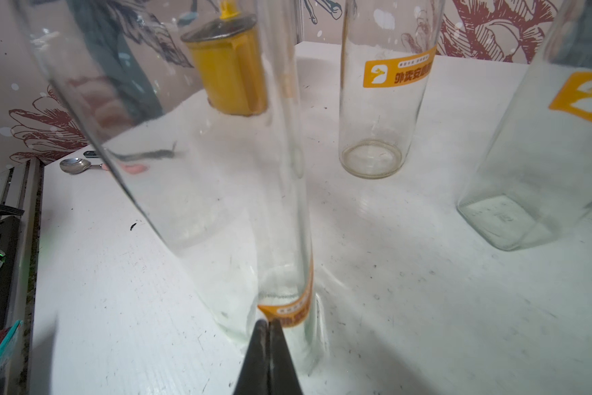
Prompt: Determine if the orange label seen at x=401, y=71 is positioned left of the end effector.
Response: no

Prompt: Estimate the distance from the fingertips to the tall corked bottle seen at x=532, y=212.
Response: about 24.5cm

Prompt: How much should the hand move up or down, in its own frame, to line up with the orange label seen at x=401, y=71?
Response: up 9.3cm

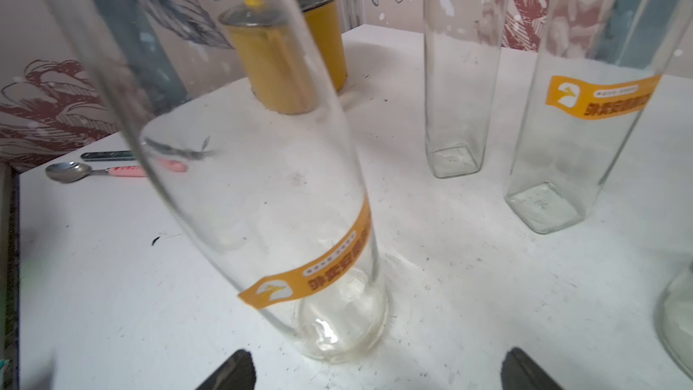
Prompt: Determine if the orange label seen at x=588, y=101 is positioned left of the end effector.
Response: no

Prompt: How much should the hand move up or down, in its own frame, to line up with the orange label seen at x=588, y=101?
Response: up 6.2cm

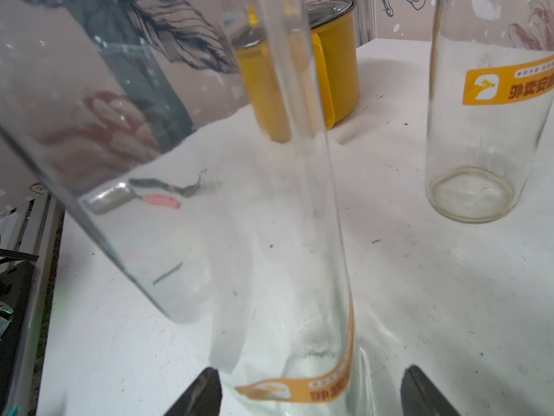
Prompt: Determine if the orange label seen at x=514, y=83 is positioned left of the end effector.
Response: no

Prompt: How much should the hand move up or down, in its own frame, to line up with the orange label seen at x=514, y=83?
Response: up 8.4cm

